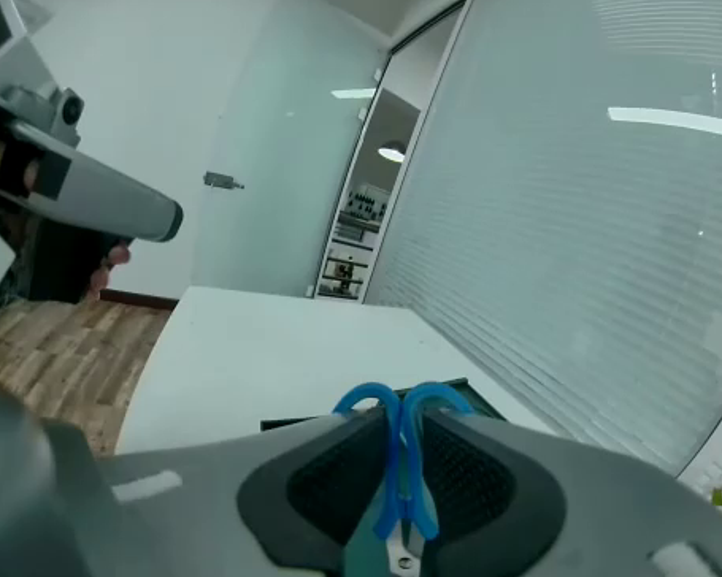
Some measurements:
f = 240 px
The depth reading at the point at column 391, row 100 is 1890 millimetres.
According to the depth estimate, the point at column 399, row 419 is 101 millimetres from the camera.
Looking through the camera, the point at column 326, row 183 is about 1701 millimetres away.
